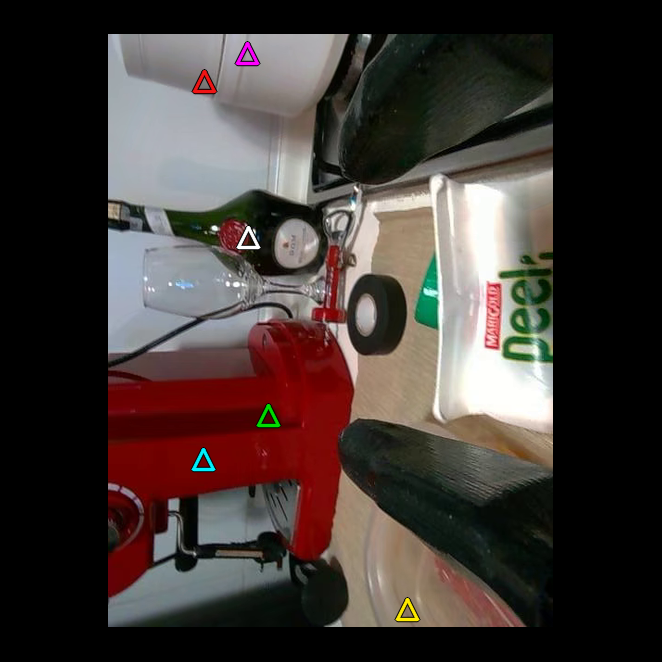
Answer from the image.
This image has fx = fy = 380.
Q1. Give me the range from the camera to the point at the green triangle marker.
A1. Approximately 38.3 cm.

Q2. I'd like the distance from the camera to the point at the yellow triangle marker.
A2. Approximately 19.3 cm.

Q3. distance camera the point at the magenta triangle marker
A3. Approximately 28.7 cm.

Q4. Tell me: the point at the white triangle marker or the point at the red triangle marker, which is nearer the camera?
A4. The point at the red triangle marker.

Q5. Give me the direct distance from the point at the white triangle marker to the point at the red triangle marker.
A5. Approximately 14.2 cm.

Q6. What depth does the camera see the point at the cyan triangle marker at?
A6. Approximately 35.1 cm.

